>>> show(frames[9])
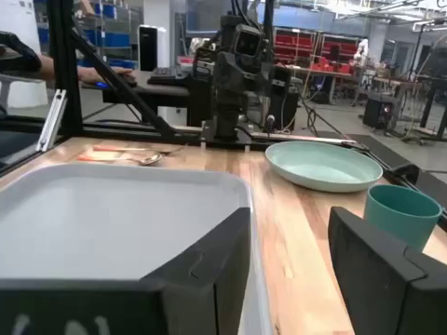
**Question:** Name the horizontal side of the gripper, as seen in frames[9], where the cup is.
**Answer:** right

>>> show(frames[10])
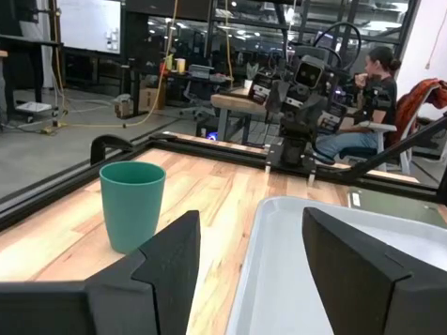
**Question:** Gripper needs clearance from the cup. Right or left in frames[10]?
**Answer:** right

